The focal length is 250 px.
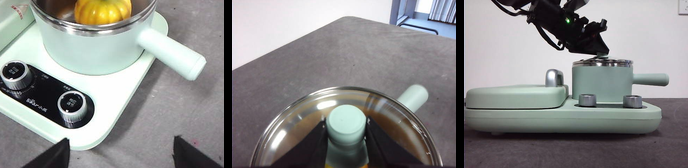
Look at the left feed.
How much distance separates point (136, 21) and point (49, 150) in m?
0.200

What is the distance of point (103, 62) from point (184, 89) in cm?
15.3

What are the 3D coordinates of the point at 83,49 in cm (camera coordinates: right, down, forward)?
(-3.3, -4.0, 28.9)

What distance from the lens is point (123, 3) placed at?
1.117ft

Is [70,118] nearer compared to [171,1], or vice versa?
[70,118]

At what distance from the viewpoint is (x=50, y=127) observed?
0.961 ft

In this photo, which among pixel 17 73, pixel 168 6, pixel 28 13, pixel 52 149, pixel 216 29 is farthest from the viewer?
pixel 168 6

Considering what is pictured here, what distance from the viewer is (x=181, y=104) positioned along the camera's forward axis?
14.85 inches

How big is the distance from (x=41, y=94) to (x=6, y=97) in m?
0.041

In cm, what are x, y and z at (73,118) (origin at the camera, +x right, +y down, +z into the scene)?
(-4.5, 4.0, 28.7)

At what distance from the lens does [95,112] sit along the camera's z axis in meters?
0.305

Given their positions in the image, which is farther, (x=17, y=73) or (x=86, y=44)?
(x=17, y=73)

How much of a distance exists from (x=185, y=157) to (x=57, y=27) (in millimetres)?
214

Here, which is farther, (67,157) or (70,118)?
(70,118)

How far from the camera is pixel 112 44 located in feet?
0.932

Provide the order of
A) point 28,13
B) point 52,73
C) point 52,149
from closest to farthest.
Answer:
point 52,149, point 52,73, point 28,13

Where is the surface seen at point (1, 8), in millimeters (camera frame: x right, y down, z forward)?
(-148, -102, 342)

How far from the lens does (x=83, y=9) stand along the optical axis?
1.105 feet

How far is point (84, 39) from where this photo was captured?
27.4 cm

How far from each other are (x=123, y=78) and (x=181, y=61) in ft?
0.288

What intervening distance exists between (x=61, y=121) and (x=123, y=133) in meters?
0.097

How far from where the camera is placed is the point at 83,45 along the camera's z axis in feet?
0.924

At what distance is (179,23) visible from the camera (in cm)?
46.8
